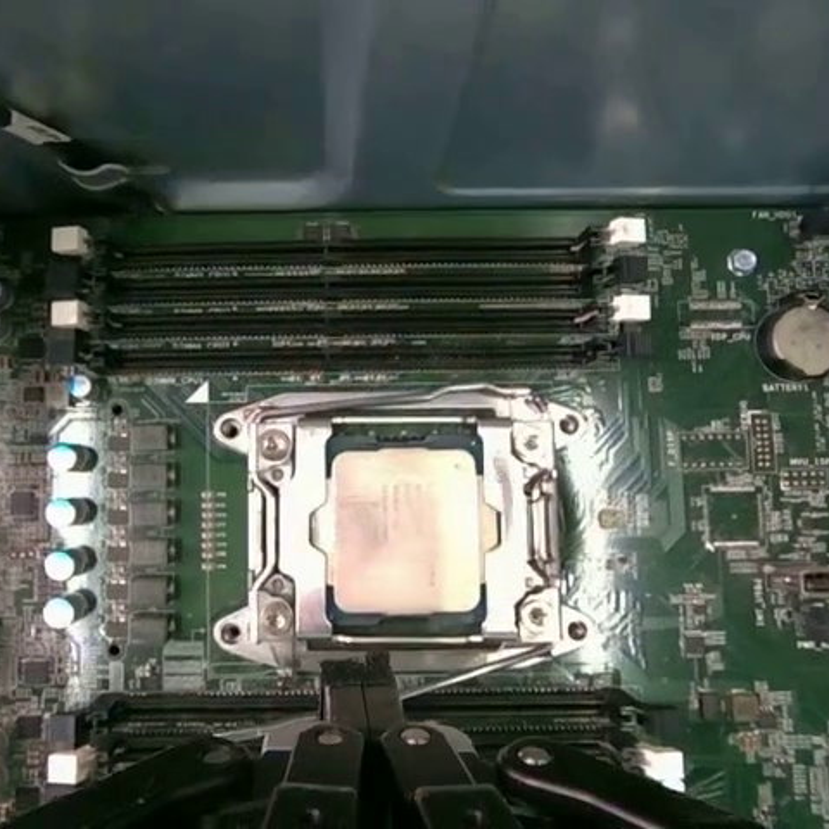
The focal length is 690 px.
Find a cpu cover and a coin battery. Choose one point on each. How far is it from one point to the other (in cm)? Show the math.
Cpu cover: at (287, 527), depth: about 18.3 cm
Coin battery: at (802, 337), depth: about 18.7 cm
Offset in the image plane: about 15.0 cm
Depth offset = 18.7 - 18.3 = 0.4 cm
Distance = sqrt(offset in the image plane^2 + depth offset^2) = sqrt(15.0^2 + 0.4^2) = 15.0 cm
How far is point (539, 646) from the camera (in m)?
0.183
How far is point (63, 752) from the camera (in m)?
0.168
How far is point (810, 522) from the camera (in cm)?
18.8
